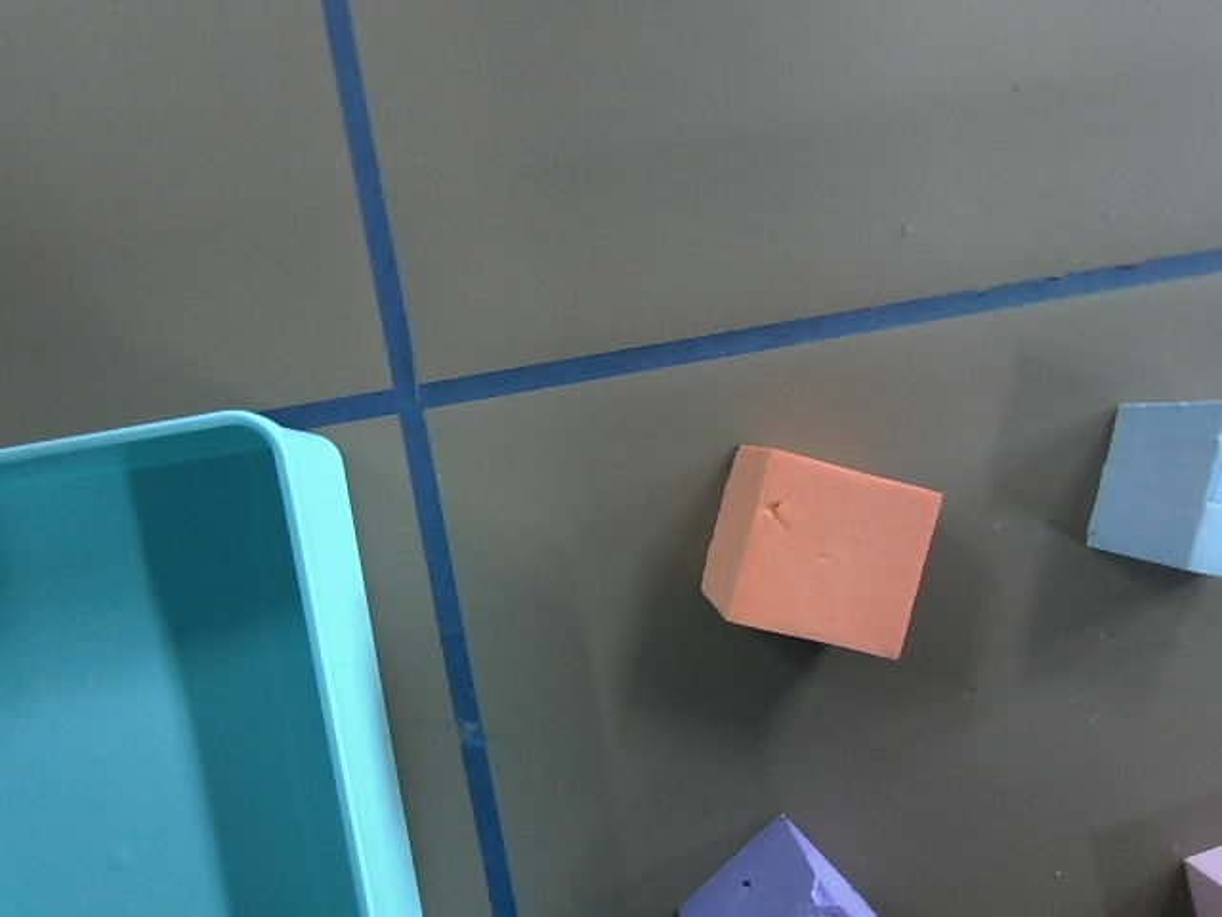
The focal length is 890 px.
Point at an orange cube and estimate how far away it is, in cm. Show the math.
Pixel: (821, 545)
Edge pixels: (796, 634), (840, 466)
Size in the image = √((840 - 796)² + (634 - 466)²) = 174 px
Physical size ≈ 5.9 cm
Depth = focal length × physical size / size in the image = 890 × 5.9 / 174 = 30.2 cm
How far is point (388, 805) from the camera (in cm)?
32.6
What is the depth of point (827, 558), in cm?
30.3
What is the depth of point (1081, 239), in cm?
36.4
